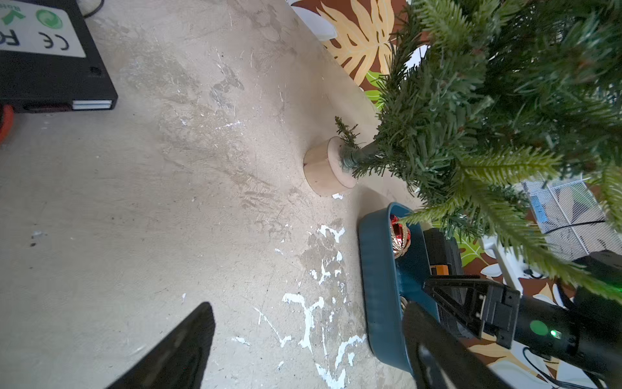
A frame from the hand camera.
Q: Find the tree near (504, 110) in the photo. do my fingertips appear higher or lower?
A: lower
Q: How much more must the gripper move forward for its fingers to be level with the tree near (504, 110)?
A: around 9.7 cm
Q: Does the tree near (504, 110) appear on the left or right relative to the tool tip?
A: right
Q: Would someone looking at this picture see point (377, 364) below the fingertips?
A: yes
